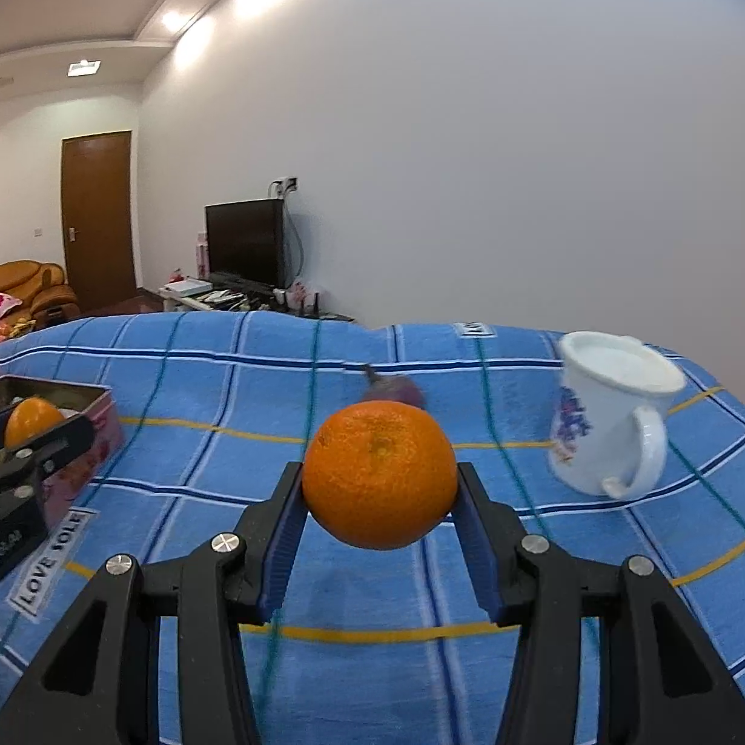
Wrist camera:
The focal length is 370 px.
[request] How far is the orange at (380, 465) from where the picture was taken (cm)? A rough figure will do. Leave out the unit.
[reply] 10
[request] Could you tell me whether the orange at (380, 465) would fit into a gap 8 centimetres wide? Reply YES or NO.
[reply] YES
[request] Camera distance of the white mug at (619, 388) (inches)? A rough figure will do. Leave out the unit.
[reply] 8
